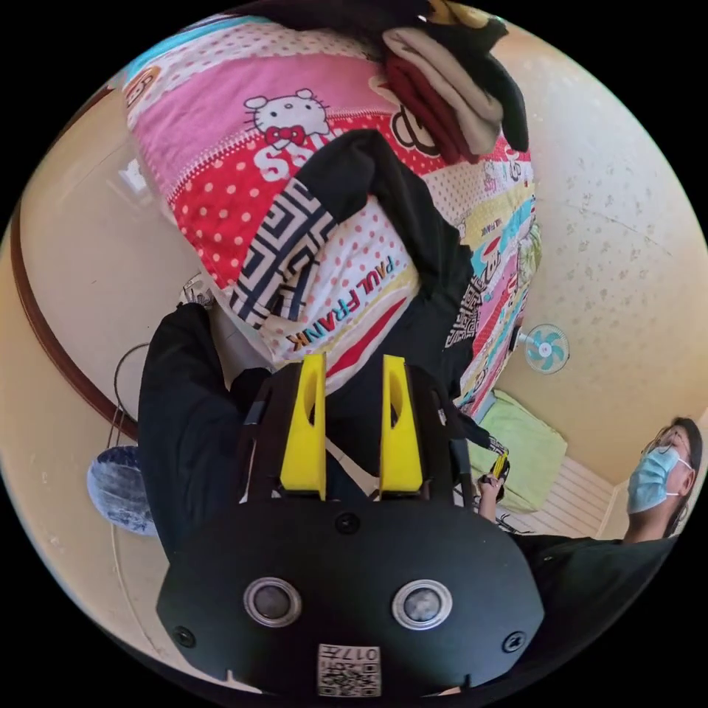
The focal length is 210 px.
Could you estimate how far the spot at column 511, row 217 is from the camera? Answer in a sentence. Seen from the camera, the spot at column 511, row 217 lies at a depth of 25.7 in.
distance from the spot at column 447, row 232 to the black long sleeve located at column 413, row 243? Answer in a sentence. Measured in 3D, the distance from the spot at column 447, row 232 to the black long sleeve located at column 413, row 243 is 4.9 in.
From this vantage point, how far off is the black long sleeve located at column 413, row 243? Answer in a sentence. The range from the camera to the black long sleeve located at column 413, row 243 is 13.6 in.
Determine whether the spot at column 403, row 285 is located at a distance greater than 7.1 in from the camera. (yes/no) Yes.
Which of the spot at column 447, row 232 and the spot at column 391, row 201 is at the greater distance from the camera? Answer in a sentence. Out of the spot at column 447, row 232 and the spot at column 391, row 201, the one further from the camera is the spot at column 447, row 232.
Distance, the spot at column 384, row 335 to the spot at column 335, row 310? Answer in a sentence. The distance from the spot at column 384, row 335 to the spot at column 335, row 310 is 5.9 in.
